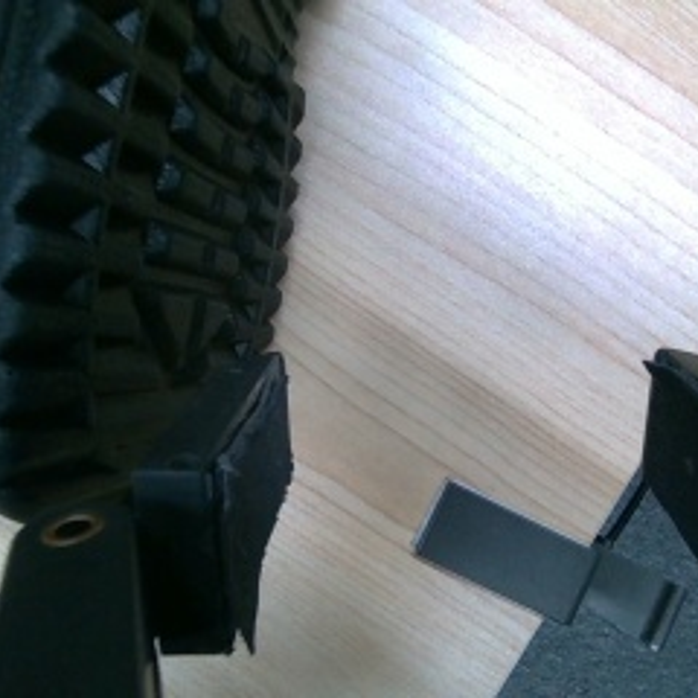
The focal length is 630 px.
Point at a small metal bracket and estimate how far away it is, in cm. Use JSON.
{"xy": [481, 542], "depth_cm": 16.2}
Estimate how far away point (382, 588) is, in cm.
16.1
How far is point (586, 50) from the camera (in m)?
0.174
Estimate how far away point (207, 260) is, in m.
0.120
